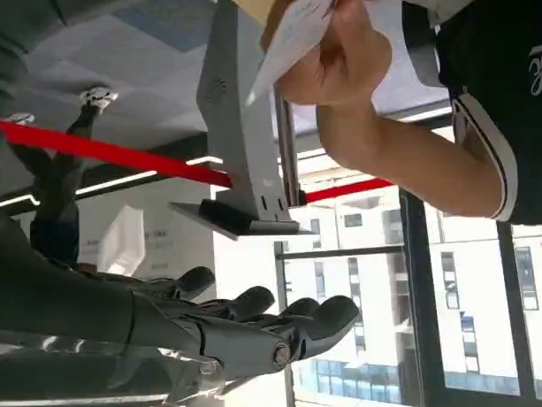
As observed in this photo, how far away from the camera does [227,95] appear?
1.309 m

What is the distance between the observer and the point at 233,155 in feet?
4.179

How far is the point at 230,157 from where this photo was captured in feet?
4.196

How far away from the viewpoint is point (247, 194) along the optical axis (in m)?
1.238

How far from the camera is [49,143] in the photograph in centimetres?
80.5

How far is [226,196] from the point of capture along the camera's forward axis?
4.194 feet

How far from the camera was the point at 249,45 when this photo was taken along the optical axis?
1.372 metres
